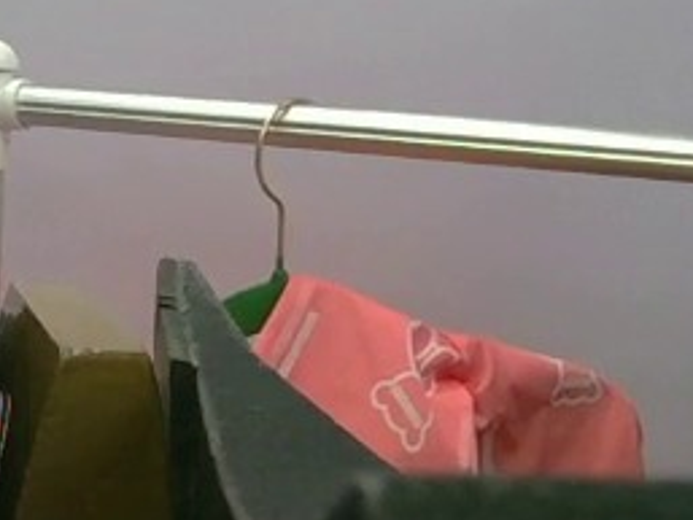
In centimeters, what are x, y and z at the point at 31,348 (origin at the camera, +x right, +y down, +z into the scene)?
(-3.1, 0.9, 11.0)

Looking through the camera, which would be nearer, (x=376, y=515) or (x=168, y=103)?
(x=376, y=515)

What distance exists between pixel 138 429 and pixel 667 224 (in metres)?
0.77

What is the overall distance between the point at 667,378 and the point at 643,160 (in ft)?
1.41

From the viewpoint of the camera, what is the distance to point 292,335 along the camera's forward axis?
521mm

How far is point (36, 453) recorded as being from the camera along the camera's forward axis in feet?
0.33

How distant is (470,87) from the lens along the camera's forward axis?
76.9 cm

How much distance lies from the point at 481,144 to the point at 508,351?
0.14 m

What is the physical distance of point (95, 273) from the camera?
71.4 cm

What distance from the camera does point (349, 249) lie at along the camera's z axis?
2.509ft

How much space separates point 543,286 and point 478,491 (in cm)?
79.2

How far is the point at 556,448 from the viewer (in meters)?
0.61

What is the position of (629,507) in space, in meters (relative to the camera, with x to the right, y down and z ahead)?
(0.008, 0.007, 0.037)

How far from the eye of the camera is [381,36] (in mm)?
741

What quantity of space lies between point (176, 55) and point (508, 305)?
0.28 m

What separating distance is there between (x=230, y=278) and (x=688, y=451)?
36.2 centimetres

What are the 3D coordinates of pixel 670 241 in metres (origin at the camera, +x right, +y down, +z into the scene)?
(0.213, -0.016, 0.844)

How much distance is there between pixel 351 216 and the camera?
2.494 feet

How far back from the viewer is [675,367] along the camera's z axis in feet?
2.85
